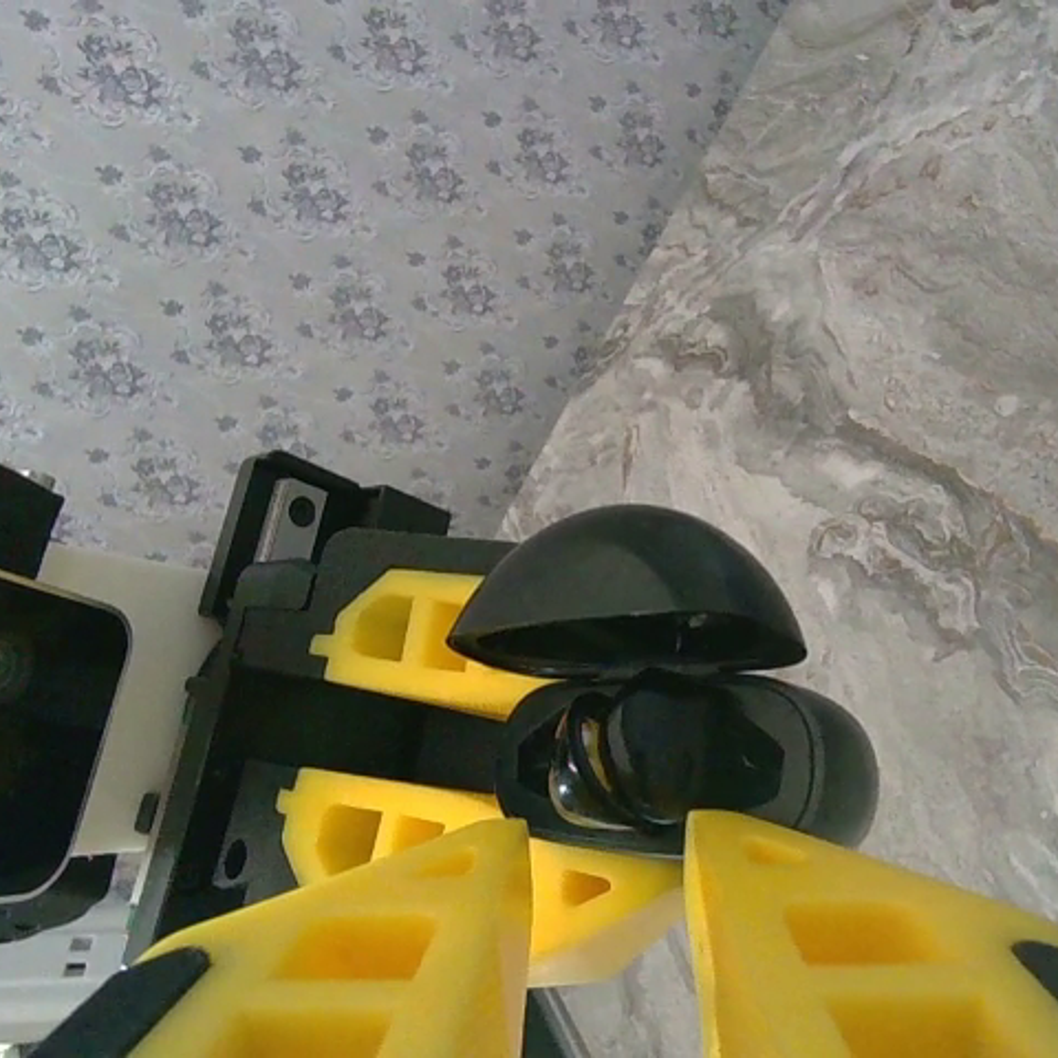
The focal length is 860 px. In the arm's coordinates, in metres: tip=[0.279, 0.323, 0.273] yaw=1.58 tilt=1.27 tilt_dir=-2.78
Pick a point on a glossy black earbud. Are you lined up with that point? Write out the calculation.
Glossy black earbud: at (653, 739)
Going straight down, the gripper lands at: (617, 857)
Gap right in the image ≈ 0.008 m
Gap up in the image ≈ 0.010 m
Image right, in the arm's axes = (cos(yaw), sin(yaw)) = (cos(1.58), sin(1.58)) = (-0.009, 1.000)
Image up, in the arm's axes = (-sin(yaw), cos(yaw)) = (-1.000, -0.009)
Move = gap right × image right + gap up × image up = 0.008 × (-0.009, 1.000) + 0.010 × (-1.000, -0.009) = (-0.010, 0.008) m
New position = tip + move = (0.279, 0.323) + (-0.010, 0.008) = (0.269, 0.331) m
Distance to move = √((-0.010)² + 0.008²) = 0.013 m
Lined up (within 0.02 m)? 0.013 < 0.02, so yes
